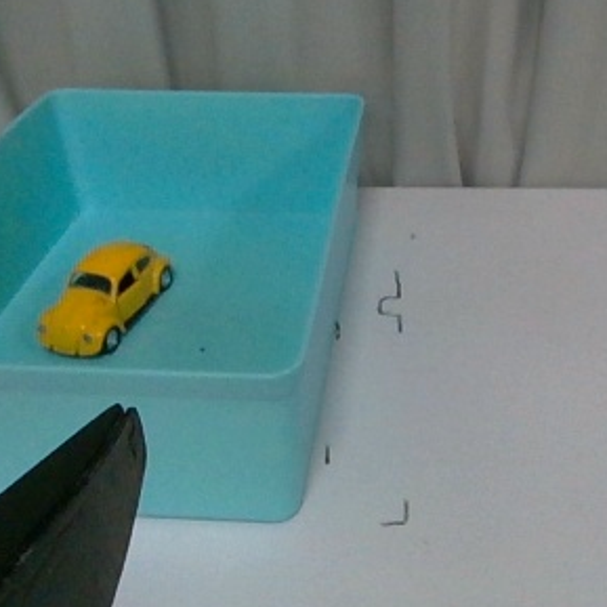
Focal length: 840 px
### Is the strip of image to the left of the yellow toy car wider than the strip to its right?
No

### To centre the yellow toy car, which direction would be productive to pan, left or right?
Left

